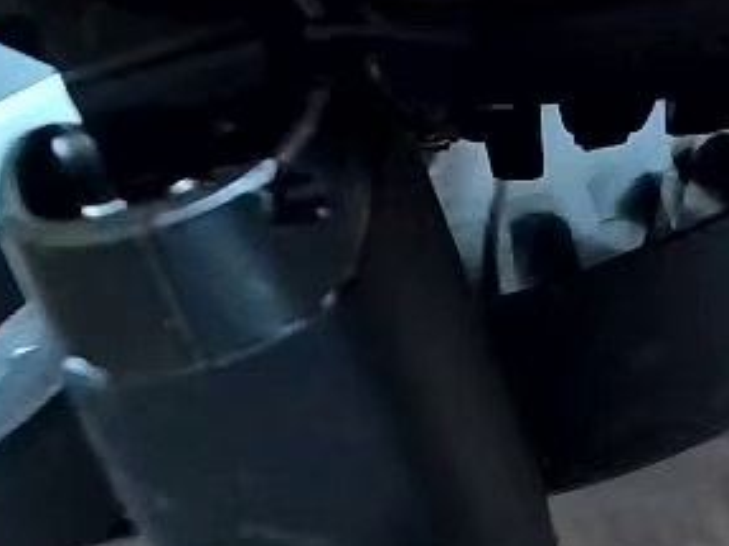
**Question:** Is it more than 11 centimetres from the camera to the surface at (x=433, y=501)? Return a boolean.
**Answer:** False

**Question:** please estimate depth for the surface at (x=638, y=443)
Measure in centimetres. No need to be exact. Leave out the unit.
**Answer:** 10

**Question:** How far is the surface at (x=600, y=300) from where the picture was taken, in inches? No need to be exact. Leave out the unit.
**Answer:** 4

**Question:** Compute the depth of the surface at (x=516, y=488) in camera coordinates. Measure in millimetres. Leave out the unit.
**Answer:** 81

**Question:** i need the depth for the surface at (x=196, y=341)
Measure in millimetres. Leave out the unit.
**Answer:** 61

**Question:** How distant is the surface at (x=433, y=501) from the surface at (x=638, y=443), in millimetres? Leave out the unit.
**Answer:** 42

